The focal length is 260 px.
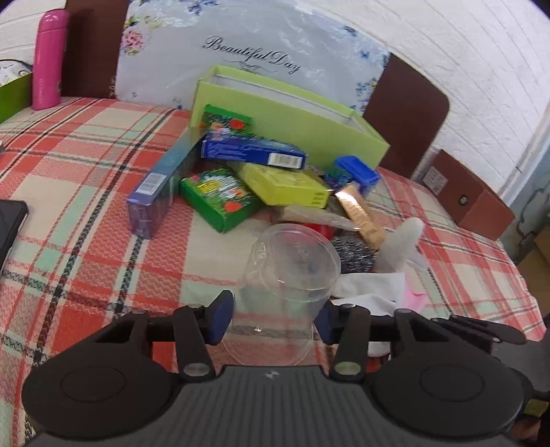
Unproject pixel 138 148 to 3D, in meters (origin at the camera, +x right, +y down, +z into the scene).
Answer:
(-0.164, -0.103, 0.272)

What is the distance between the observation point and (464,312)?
27.6 centimetres

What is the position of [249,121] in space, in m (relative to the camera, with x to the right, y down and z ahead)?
(-0.027, -0.133, 0.285)

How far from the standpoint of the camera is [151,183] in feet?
0.62

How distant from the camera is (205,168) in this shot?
0.882 feet

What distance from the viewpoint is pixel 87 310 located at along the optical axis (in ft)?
0.43

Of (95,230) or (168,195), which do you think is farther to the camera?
(168,195)

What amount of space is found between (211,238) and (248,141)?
11.5 cm

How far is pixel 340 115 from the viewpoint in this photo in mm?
445

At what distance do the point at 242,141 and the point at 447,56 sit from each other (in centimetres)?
53.3

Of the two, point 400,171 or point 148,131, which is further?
point 400,171

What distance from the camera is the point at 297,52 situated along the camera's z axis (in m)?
0.36

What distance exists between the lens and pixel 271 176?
0.24 m

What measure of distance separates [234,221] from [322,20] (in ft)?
1.27

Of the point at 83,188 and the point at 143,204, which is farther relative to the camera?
the point at 83,188

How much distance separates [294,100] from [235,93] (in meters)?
0.19

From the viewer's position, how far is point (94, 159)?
23.2 cm

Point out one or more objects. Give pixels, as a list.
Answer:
- pink bottle (48, 58)
- clear plastic cup (289, 275)
